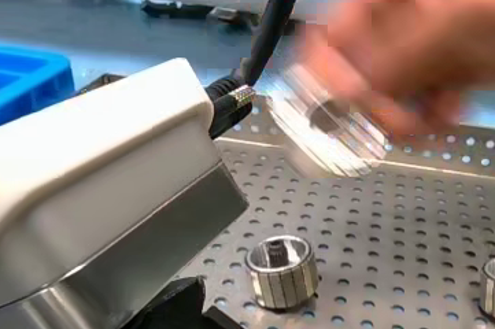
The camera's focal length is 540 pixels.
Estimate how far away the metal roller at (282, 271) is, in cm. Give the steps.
Physical span ~ 3.6 cm
Endpoints: (274, 238), (291, 307)
Apparent span = sqrt((291 - 274)**2 + (307 - 238)**2) = 71 px
Depth = focal length * physical span / apparent span = 540 * 3.6 / 71 = 27.4 cm
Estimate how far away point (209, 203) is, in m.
0.094
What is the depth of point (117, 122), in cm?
7.8
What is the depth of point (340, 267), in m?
0.291
